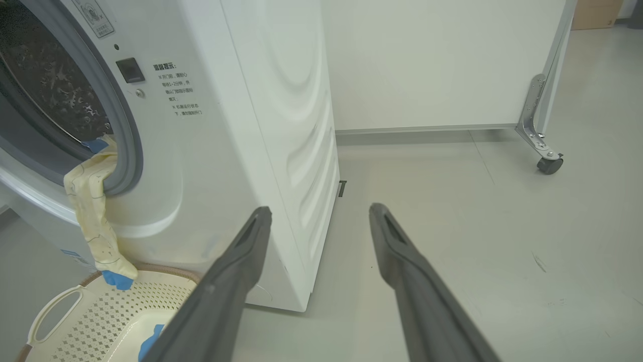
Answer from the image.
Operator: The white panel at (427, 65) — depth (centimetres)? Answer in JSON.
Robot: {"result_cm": 72.2}
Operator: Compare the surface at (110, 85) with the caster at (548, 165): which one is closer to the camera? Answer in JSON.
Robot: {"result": "surface at (110, 85)"}
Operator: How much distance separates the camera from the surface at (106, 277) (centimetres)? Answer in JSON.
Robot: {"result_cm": 46.9}
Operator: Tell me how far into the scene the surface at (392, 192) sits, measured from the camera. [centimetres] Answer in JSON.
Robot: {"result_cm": 74.2}
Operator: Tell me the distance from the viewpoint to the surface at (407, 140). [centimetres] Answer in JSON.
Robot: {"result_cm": 94.2}
